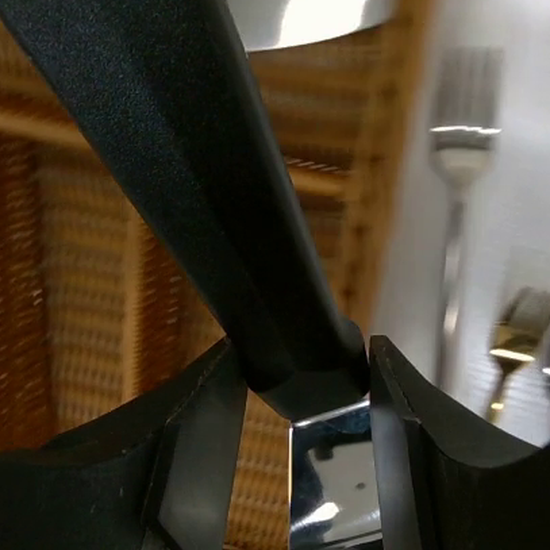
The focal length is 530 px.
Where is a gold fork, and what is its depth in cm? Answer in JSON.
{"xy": [525, 322], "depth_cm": 26.6}
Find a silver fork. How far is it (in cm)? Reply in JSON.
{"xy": [465, 130], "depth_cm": 24.0}
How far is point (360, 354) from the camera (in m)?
0.139
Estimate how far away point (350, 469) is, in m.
0.155
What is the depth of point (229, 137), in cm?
9.2
